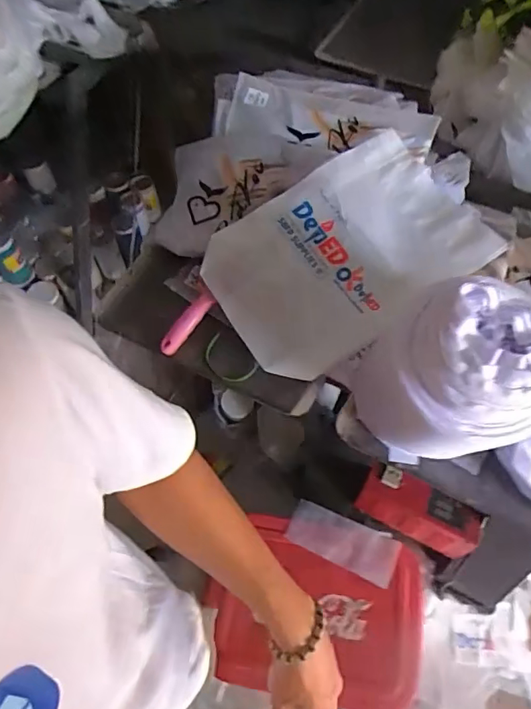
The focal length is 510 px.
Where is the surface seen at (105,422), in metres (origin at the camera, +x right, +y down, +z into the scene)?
(-0.093, 0.040, 0.295)

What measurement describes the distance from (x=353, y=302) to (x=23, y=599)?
65.0 cm

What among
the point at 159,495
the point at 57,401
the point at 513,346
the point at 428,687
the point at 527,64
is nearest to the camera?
the point at 57,401

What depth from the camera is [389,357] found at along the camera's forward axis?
767 mm

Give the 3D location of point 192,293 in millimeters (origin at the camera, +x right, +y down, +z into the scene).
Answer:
(-129, -106, 890)

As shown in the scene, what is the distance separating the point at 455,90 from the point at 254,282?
65.6 centimetres

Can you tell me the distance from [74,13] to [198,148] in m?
0.647

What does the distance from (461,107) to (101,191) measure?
1.328 meters

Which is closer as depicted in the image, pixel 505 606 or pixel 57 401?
pixel 57 401

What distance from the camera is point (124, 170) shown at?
1965mm

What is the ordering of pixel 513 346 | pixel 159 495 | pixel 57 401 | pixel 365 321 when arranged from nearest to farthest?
1. pixel 57 401
2. pixel 159 495
3. pixel 513 346
4. pixel 365 321

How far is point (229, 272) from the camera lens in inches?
32.87

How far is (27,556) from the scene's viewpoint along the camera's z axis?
23.8 centimetres

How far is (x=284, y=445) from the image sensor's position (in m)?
1.343

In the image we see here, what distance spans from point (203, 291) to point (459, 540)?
0.744m

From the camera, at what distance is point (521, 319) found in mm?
534

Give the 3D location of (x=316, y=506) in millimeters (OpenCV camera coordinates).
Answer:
(113, 338, 1129)

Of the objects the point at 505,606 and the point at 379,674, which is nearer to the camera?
the point at 379,674

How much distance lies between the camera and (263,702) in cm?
118.4

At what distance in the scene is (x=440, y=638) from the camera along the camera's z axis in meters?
1.260

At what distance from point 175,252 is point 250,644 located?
0.754 metres

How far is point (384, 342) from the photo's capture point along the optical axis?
0.770 meters

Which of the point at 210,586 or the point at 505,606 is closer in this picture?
the point at 210,586
